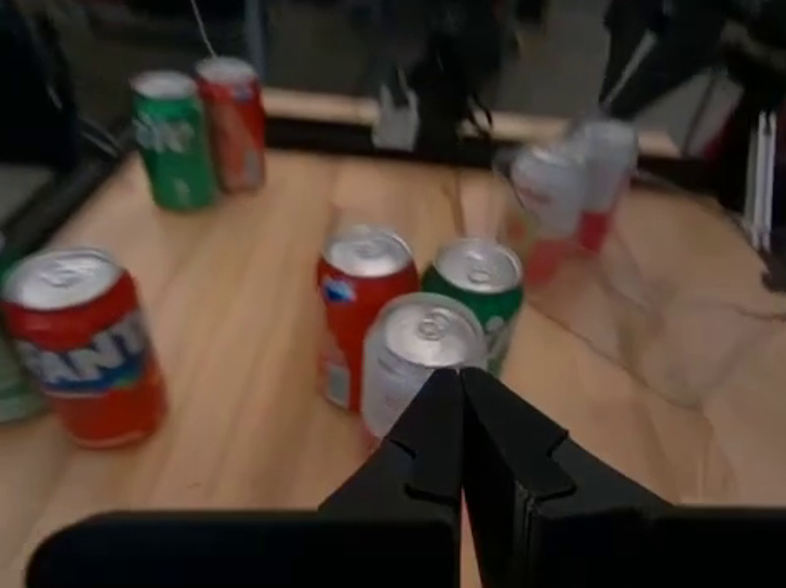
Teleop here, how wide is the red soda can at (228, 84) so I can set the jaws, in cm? 5.7 cm
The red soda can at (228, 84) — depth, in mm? 523 mm
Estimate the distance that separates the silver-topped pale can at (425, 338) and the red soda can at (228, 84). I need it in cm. 38.4 cm
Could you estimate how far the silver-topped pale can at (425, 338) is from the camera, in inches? 10.7 in
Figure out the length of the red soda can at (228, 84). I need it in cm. 13.4 cm
